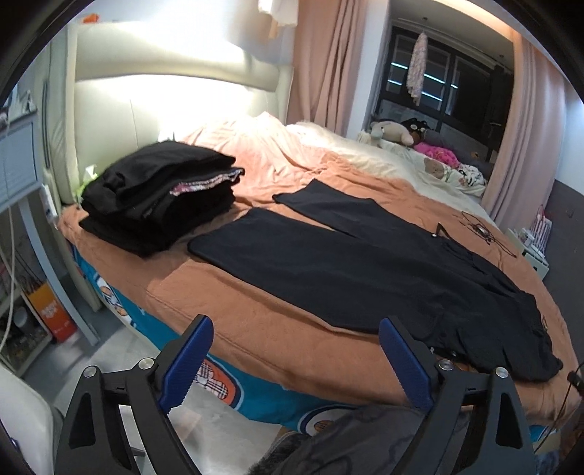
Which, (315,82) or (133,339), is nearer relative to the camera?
(133,339)

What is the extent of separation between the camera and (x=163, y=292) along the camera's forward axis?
0.853ft

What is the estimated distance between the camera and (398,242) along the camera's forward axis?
49.6 cm

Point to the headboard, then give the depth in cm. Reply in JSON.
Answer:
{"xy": [164, 95], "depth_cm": 61.3}

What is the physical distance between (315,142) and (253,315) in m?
1.08

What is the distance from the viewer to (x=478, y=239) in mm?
631

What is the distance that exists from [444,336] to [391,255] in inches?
8.14

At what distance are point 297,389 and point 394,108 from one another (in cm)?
257.5

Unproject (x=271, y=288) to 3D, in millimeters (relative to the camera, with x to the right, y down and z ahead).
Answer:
(-28, 47, 291)

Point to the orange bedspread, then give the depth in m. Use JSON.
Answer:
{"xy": [256, 329], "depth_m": 0.246}

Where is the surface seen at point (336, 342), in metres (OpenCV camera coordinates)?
(0.052, 0.105, 0.244)

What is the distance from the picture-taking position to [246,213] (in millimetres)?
473

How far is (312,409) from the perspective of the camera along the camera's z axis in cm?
29.9

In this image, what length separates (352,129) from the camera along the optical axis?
1.53 meters

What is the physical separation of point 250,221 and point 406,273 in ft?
1.05

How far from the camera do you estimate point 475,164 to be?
131.7cm

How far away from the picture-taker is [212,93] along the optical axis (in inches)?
33.46

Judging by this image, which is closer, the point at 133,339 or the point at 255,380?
the point at 255,380

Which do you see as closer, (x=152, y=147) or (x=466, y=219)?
(x=152, y=147)
